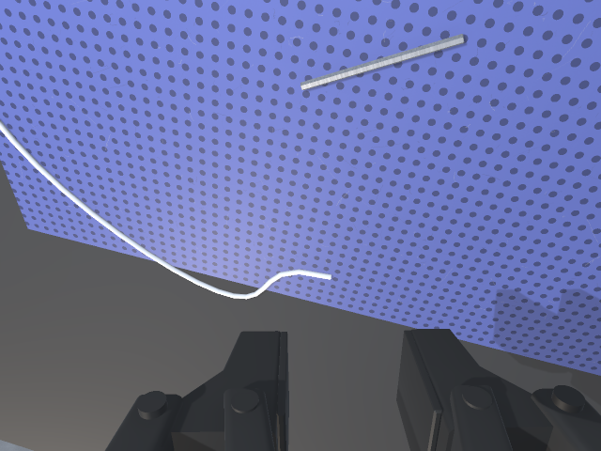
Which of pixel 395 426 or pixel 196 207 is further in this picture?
pixel 395 426

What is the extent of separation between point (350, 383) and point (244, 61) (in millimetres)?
323

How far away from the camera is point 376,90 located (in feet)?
0.752

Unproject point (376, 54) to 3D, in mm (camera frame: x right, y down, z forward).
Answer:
(39, -88, 217)

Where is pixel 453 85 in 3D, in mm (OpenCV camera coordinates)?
(79, -72, 219)

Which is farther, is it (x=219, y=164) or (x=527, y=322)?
(x=527, y=322)

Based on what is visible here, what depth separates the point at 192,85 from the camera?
9.83 inches

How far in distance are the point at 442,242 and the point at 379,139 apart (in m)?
0.088

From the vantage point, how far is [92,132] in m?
0.287

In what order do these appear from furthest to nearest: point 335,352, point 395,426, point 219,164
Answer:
1. point 395,426
2. point 335,352
3. point 219,164

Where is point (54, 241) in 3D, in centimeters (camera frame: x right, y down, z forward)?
(-21.8, 1.5, 37.5)

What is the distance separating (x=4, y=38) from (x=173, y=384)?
0.395 m

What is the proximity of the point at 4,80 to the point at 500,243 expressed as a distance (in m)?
0.340

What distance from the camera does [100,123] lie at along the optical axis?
28.2 cm

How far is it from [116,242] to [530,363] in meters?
0.357

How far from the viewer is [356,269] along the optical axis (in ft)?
1.046

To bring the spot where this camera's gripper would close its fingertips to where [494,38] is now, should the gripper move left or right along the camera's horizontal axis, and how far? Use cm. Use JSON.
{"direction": "right", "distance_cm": 8.3}

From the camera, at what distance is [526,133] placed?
0.745 feet

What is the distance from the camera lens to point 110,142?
0.951 ft

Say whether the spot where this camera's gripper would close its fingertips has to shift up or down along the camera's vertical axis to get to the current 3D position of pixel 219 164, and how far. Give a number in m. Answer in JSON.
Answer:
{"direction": "up", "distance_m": 0.072}

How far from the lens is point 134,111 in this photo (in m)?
0.270

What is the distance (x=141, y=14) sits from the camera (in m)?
0.229

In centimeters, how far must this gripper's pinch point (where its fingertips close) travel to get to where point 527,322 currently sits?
27.8

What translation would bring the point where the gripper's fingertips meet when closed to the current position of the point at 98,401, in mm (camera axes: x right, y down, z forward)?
(-291, 213, 494)

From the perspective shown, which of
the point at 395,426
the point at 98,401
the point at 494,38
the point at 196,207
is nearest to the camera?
the point at 494,38

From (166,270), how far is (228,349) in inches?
4.51
